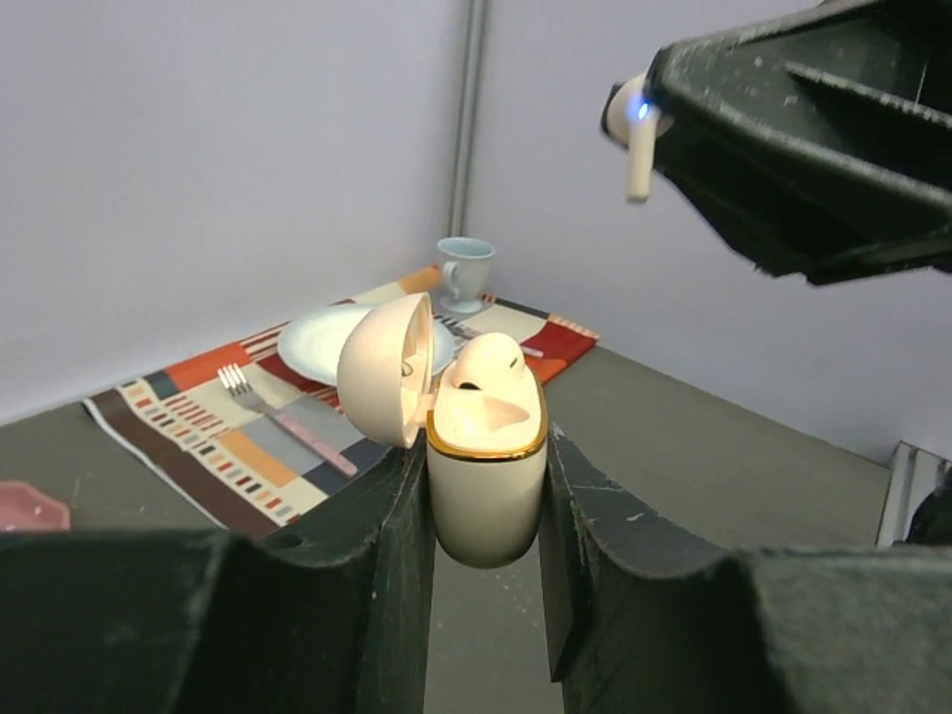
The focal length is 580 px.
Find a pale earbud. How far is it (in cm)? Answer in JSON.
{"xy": [491, 363], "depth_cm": 12.5}
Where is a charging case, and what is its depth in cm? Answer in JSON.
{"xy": [487, 435], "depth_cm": 10.6}
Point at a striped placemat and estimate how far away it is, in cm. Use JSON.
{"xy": [223, 454], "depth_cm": 55.3}
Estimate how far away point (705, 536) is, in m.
0.538
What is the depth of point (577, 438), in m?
0.649
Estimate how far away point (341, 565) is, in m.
0.058
